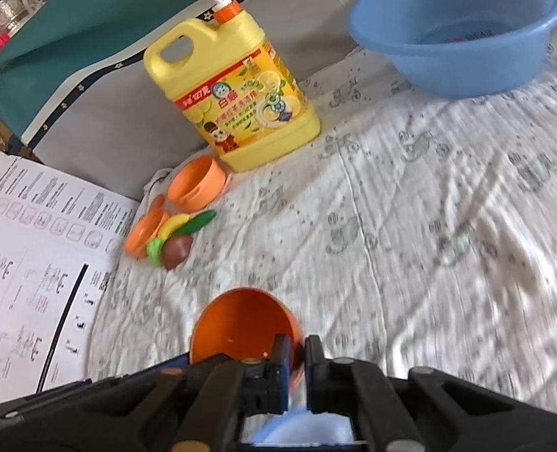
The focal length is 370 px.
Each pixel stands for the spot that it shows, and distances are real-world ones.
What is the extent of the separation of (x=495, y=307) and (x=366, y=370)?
0.584 ft

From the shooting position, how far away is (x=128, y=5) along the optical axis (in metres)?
0.500

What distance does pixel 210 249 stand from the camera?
1.462 ft

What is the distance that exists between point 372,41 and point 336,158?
0.140m

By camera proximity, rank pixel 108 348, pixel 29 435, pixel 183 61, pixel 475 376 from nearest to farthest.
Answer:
1. pixel 29 435
2. pixel 475 376
3. pixel 183 61
4. pixel 108 348

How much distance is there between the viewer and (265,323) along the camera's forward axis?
0.523ft

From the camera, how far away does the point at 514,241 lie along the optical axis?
231 millimetres

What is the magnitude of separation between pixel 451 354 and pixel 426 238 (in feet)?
0.343

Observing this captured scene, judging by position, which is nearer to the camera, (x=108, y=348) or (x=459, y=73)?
(x=459, y=73)

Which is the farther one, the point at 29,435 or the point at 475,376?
the point at 475,376

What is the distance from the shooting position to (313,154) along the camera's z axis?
1.429ft

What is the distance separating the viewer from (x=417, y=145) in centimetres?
35.7

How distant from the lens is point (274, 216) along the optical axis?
40.7cm

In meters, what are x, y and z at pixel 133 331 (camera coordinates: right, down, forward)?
(-0.196, 0.138, 0.448)

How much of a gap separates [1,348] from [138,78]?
1.695 ft

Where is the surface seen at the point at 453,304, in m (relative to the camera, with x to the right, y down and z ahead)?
(0.125, 0.055, 0.236)

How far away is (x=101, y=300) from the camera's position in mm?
584
